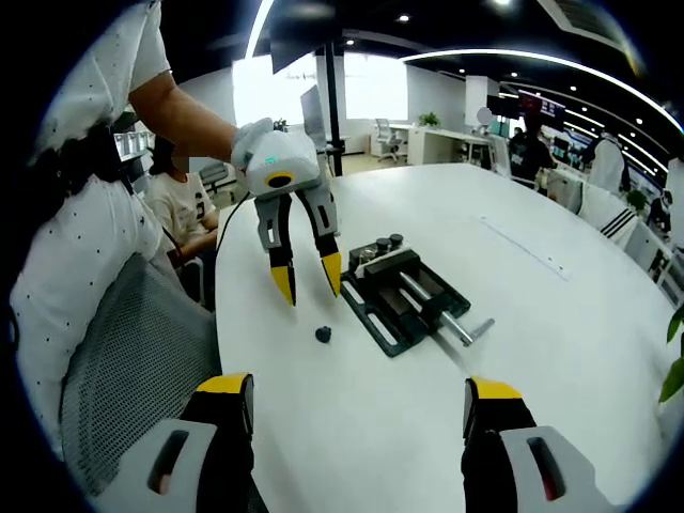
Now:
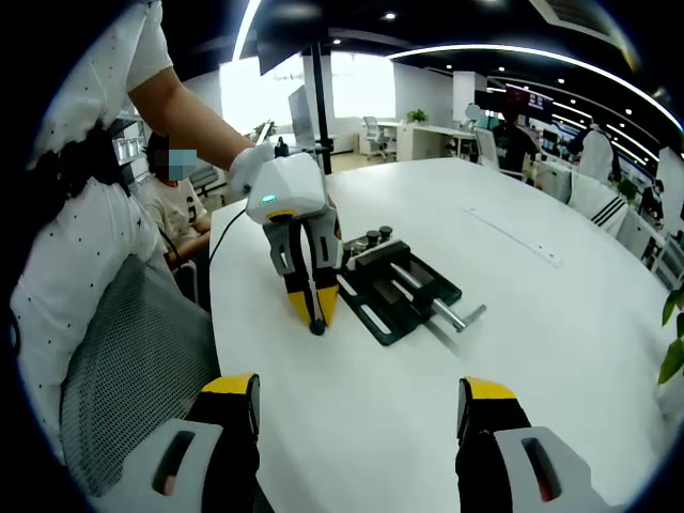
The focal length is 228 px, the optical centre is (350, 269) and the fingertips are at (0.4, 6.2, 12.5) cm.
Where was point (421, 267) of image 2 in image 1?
[431, 277]
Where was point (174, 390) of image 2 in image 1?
[177, 391]
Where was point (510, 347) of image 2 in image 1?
[516, 362]
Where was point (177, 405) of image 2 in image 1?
[180, 406]
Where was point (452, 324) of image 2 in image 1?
[460, 338]
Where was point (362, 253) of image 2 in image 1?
[371, 261]
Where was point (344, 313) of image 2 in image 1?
[350, 319]
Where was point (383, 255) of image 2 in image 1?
[392, 264]
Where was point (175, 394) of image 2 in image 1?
[178, 395]
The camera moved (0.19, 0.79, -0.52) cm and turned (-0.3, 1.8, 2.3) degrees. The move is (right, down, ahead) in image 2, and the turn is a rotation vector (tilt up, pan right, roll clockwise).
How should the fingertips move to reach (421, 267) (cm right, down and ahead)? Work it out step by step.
Same point in image 1: (431, 277)
Lens distortion: small
With the camera's turn undone = (431, 277) rotated by (0.3, -1.8, -2.3) degrees = (423, 273)
Parallax in y = 273 - 267 = 6 px, too small to triangulate
Depth ≈ 30.3 cm
Right of the camera ≈ 9.8 cm
Down from the camera ≈ -0.3 cm
From the fingertips = (right, down, depth) - fingertips = (9.8, -0.3, 30.3) - (0.4, 6.2, 12.5) = (9.4, -6.5, 17.8) cm
If I closed now, would that point be between the fingertips? no
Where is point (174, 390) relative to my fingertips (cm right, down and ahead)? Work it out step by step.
Same point in image 1: (177, 391)
Lens distortion: too large to triangulate
Depth ≈ 15.6 cm
Right of the camera ≈ -18.1 cm
Down from the camera ≈ 12.4 cm
From the fingertips = (right, down, depth) - fingertips = (-18.1, 12.4, 15.6) - (0.4, 6.2, 12.5) = (-18.5, 6.2, 3.1) cm
If I closed now, would that point be between the fingertips? no
